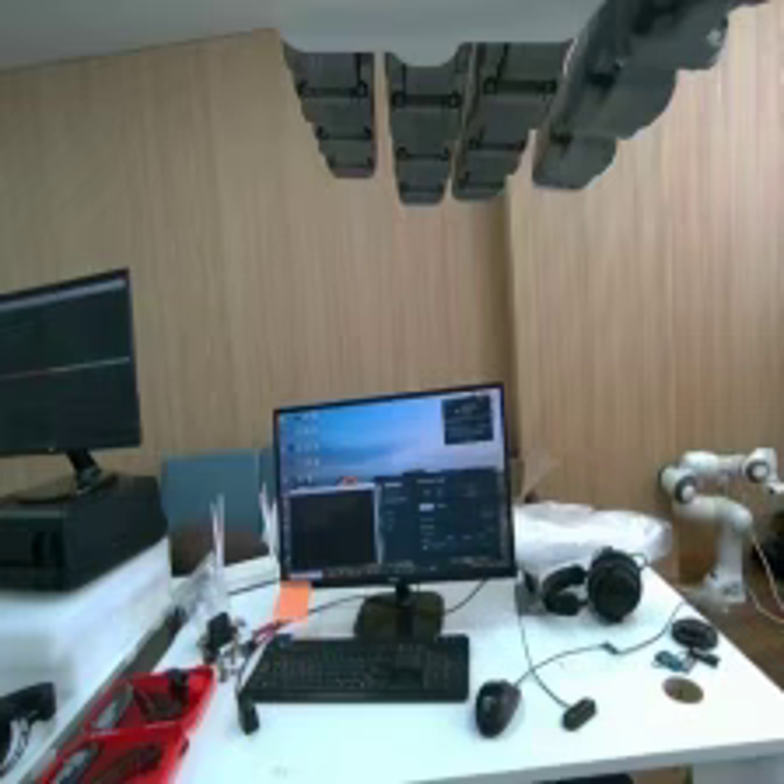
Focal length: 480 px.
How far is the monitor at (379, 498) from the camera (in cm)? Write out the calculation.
True size ≈ 53.4 cm
Edge pixels: (280, 506), (510, 488)
Size in pixels = √((510 − 280)² + (506 − 488)²) = 231 px
Depth = focal length × true size ÷ size in pixels = 480 × 53.4 ÷ 231 = 111.0 cm
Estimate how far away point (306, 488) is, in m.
1.130
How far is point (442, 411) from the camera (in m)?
1.082
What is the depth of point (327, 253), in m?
2.694
